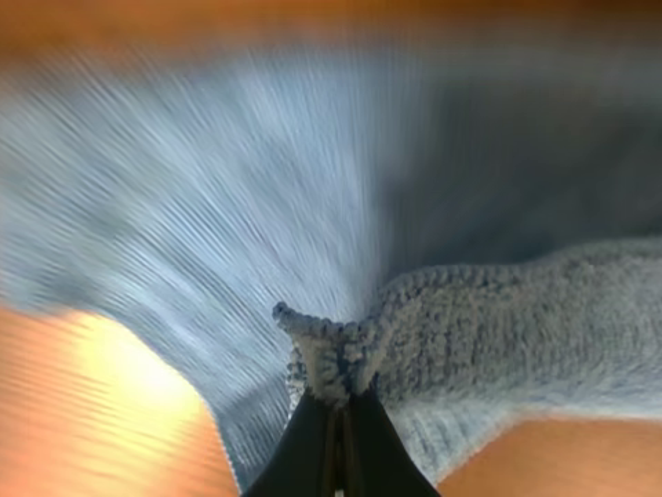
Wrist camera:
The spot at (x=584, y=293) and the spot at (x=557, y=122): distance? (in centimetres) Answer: 6.4 cm.
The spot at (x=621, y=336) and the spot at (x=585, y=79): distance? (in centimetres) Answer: 9.8 cm.
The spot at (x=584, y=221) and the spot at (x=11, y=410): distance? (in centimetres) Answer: 24.0 cm.
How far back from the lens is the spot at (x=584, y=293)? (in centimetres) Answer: 16.8 cm.
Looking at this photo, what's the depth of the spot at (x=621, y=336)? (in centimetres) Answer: 17.2 cm.
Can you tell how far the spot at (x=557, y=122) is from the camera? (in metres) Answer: 0.155 m.
